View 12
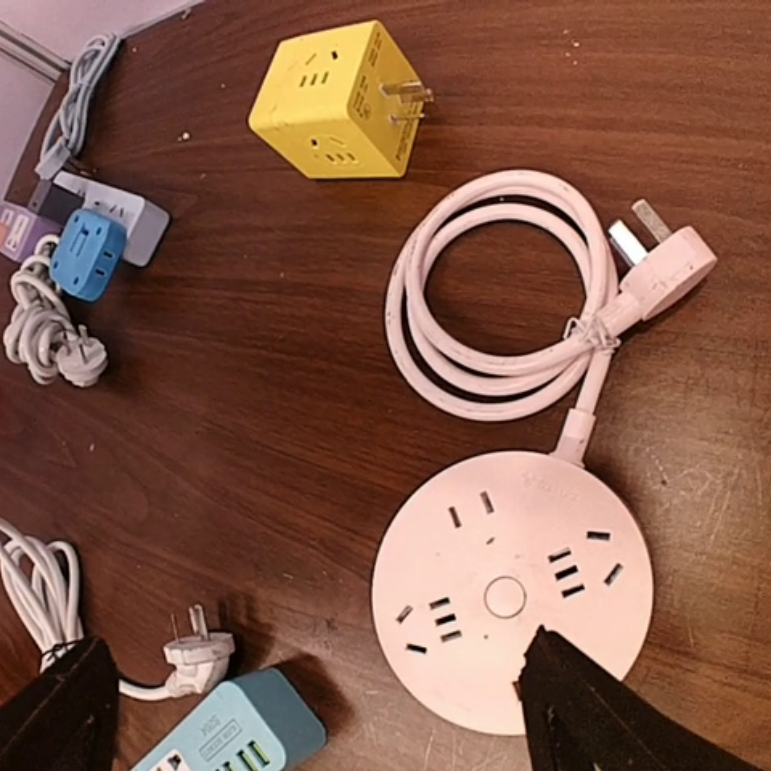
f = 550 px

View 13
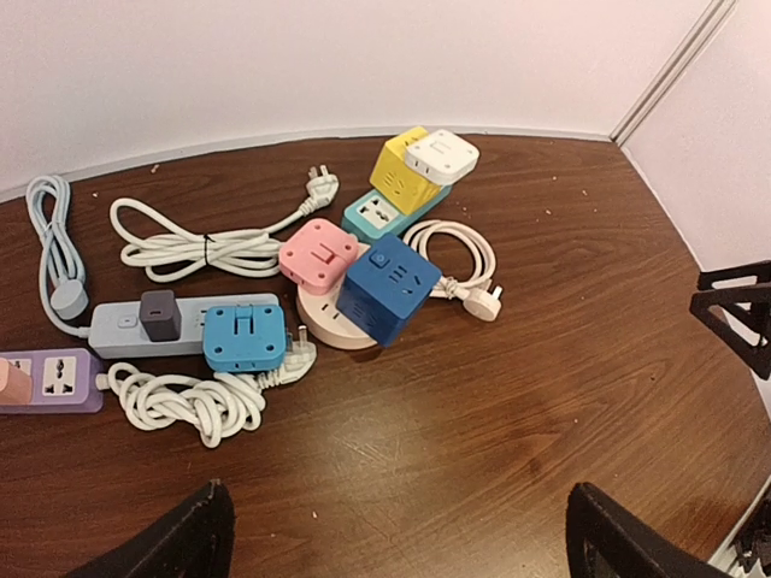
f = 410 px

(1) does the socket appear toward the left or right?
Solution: Left.
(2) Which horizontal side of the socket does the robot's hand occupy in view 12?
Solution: Left.
